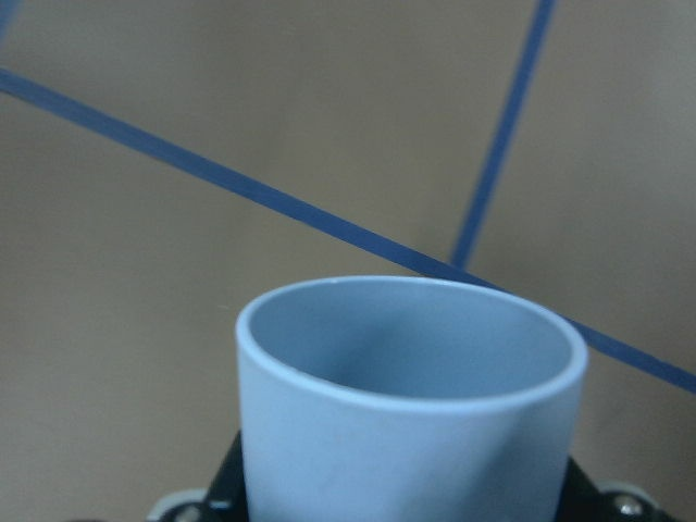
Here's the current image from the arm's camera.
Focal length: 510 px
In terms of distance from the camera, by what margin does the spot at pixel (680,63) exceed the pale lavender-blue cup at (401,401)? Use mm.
The gap is 186mm.
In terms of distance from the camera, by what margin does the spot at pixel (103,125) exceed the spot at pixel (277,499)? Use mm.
The gap is 123mm.
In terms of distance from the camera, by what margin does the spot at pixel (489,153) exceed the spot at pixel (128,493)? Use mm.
The gap is 38mm.
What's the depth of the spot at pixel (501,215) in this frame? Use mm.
I'd say 268mm.
